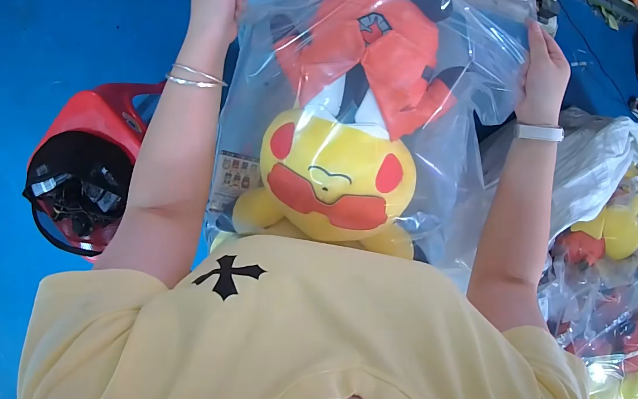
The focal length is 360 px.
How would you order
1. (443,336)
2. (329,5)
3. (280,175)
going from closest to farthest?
(443,336), (329,5), (280,175)

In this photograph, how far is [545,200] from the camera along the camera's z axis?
1.162 feet

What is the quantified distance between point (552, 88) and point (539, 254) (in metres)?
0.186

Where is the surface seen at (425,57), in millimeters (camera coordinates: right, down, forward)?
(102, -129, 308)

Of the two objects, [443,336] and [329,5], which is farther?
[329,5]

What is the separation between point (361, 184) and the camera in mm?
332

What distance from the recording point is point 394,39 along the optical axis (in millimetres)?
284

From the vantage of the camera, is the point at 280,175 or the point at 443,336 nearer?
the point at 443,336

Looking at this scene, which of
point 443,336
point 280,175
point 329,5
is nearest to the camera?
point 443,336

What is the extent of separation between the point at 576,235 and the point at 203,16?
0.965 m

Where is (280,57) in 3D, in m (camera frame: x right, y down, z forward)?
(-0.038, -0.145, 0.349)

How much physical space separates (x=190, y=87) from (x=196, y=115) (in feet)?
0.093

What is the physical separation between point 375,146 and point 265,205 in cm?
15.3

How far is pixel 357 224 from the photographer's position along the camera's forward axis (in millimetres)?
354

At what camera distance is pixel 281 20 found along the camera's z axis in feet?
1.106

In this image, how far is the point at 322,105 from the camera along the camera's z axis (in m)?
0.319

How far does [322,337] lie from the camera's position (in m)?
0.222

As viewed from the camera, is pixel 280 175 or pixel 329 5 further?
pixel 280 175

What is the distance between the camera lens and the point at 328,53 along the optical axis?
0.302m

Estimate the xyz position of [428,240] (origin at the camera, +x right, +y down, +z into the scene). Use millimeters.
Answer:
(160, 64, 513)

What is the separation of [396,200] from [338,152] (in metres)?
0.085

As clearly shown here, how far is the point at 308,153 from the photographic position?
0.330m

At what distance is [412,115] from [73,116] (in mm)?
628
